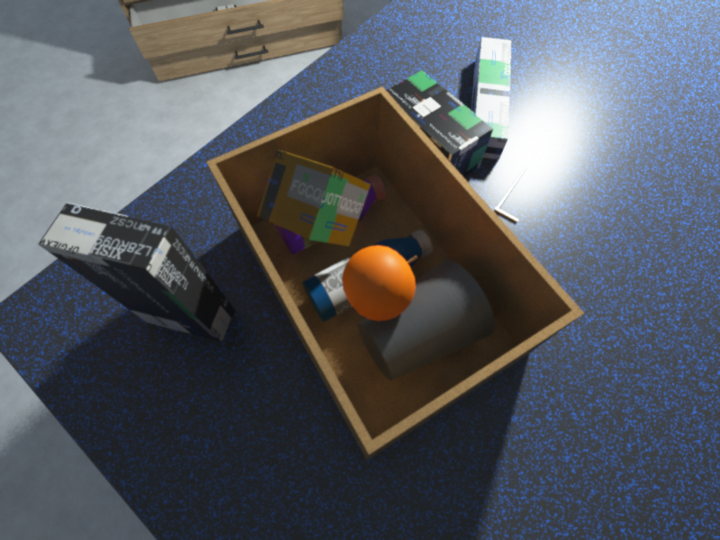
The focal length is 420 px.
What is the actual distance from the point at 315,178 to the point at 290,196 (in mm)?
30

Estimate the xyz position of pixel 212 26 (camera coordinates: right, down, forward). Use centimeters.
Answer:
(-47.1, -78.0, 133.1)

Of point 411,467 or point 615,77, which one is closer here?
point 411,467

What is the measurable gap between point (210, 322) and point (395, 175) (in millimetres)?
272

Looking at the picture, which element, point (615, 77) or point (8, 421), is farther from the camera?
point (8, 421)

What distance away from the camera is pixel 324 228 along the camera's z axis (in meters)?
0.371

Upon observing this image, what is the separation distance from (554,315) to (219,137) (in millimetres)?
476

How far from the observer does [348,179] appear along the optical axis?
37.4 cm

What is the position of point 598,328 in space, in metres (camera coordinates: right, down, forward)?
(0.258, 0.063, 0.449)

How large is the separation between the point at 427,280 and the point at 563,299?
0.384 feet

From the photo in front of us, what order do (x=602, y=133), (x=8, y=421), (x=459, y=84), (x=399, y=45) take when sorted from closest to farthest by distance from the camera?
(x=602, y=133), (x=459, y=84), (x=399, y=45), (x=8, y=421)

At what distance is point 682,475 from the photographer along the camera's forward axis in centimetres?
38.5

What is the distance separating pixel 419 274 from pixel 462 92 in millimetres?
310

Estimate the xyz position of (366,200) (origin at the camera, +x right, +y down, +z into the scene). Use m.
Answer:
(0.008, -0.080, 0.475)

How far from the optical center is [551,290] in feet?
1.122

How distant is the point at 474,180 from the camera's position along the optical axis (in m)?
0.538

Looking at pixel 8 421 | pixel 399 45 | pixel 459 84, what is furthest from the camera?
pixel 8 421

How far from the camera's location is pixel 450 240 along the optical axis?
1.510 ft

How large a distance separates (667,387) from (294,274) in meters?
0.406

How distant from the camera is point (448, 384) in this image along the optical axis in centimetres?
42.0

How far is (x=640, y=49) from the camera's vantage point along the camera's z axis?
2.132ft

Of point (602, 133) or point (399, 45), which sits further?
point (399, 45)

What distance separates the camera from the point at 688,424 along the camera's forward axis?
40.5cm
